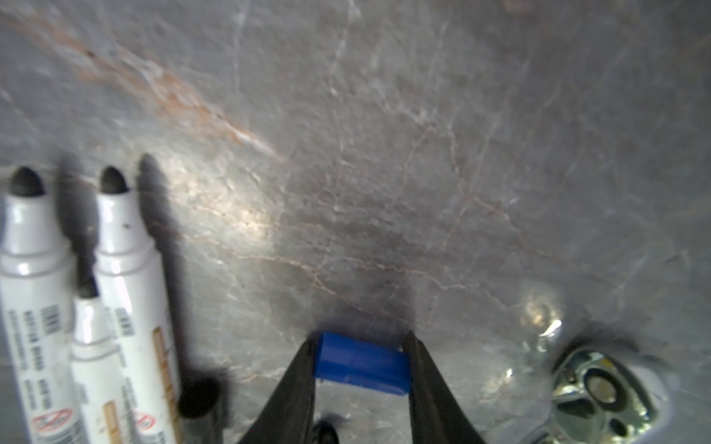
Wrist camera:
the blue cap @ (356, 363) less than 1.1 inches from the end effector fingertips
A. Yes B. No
A
